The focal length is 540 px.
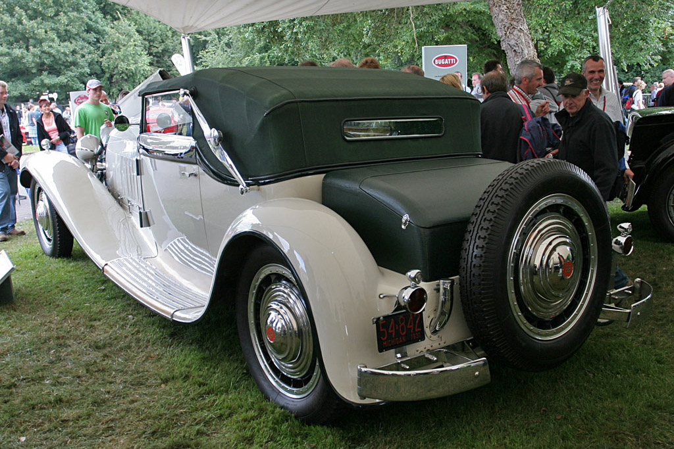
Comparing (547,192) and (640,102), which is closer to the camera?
(547,192)

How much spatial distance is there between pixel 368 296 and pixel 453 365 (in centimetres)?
45

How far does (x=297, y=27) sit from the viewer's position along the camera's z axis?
17219mm

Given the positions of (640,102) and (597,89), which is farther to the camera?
(640,102)

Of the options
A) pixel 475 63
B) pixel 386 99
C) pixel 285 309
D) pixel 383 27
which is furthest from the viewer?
pixel 475 63

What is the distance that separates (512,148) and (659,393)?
2.33m

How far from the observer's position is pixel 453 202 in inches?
97.9

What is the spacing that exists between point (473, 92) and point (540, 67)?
4773 mm

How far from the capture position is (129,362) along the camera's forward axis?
11.1 ft

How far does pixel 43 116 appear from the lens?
31.8 feet

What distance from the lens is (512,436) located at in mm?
2457

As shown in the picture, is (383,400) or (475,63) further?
(475,63)

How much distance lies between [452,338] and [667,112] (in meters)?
4.49

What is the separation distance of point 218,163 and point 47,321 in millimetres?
2003

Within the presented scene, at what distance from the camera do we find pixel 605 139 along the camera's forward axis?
11.9ft

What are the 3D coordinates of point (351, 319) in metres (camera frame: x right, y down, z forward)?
(0.06, 0.39, 2.22)

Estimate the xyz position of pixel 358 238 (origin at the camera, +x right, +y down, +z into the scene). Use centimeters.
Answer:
(10, 7, 245)

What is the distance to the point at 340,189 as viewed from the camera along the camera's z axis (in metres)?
2.75

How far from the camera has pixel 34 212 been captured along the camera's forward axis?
568cm

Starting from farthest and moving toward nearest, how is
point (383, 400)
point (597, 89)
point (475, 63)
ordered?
point (475, 63), point (597, 89), point (383, 400)

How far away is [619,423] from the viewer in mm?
2510

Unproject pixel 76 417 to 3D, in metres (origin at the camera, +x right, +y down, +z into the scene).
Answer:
(-1.33, 0.99, 2.78)

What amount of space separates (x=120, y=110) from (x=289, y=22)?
13410 millimetres
